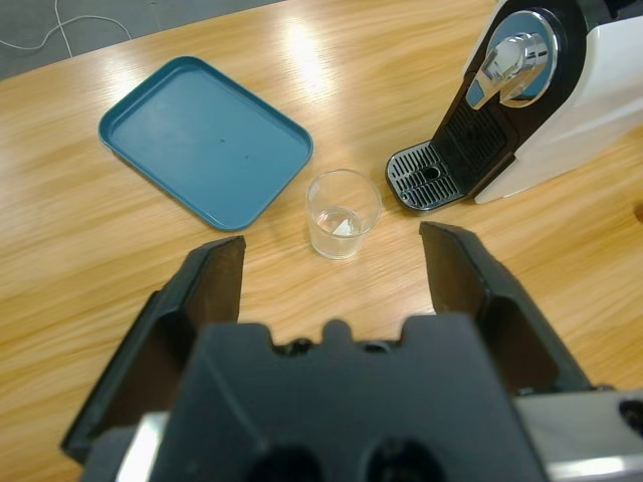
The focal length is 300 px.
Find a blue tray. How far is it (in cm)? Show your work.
Position in the image: (199, 135)
Edge pixels: (166, 191), (243, 87)
Size in the image = sqrt((243 - 166)**2 + (191 - 87)**2) = 129 px
Real size ~ 17.4 cm
Distance = focal length * real size / size in the image = 300 * 17.4 / 129 = 40.5 cm
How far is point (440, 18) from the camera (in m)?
0.47
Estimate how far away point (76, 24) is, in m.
1.37
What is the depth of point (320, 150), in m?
0.39
